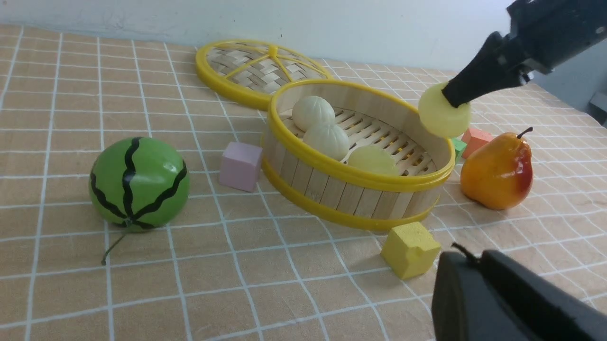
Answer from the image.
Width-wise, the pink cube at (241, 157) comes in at 3.8 cm.
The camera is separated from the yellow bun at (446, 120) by 45.0 cm.
